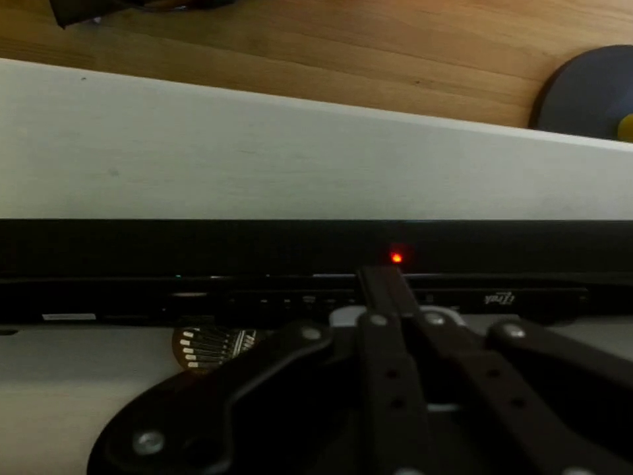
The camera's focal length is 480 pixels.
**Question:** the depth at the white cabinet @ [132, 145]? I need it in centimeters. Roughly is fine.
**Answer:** approximately 35 cm

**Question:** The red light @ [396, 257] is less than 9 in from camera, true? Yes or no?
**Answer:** no

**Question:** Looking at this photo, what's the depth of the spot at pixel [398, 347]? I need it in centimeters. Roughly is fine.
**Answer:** approximately 11 cm

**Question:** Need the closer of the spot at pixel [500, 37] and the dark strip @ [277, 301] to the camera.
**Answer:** the dark strip @ [277, 301]

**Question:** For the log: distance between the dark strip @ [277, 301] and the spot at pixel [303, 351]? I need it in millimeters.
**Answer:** approximately 168 mm

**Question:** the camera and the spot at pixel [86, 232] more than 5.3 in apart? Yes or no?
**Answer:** yes

